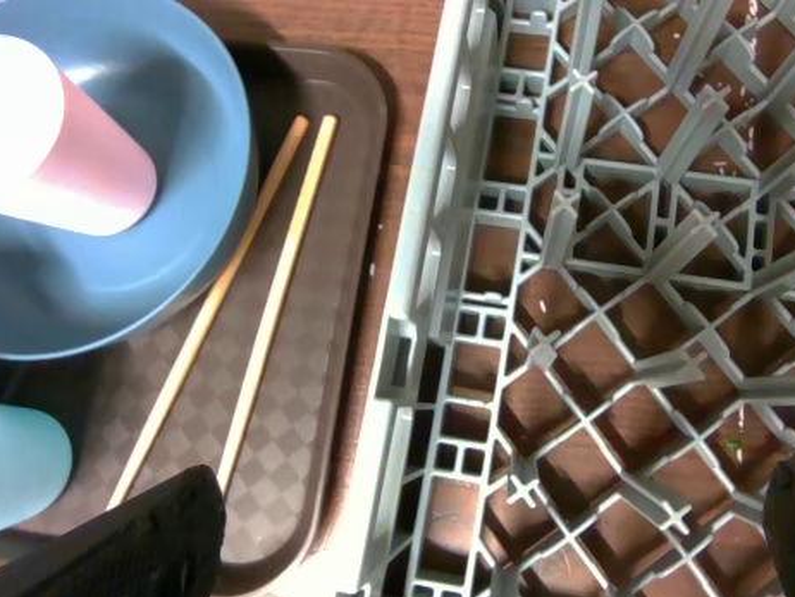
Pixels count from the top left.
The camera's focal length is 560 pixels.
* **measured depth of the pink cup:** 23.2 centimeters
* **the bowl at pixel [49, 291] fingertip range:** 32.7 centimeters
* **sideways move to the pink cup:** 18.6 centimeters left
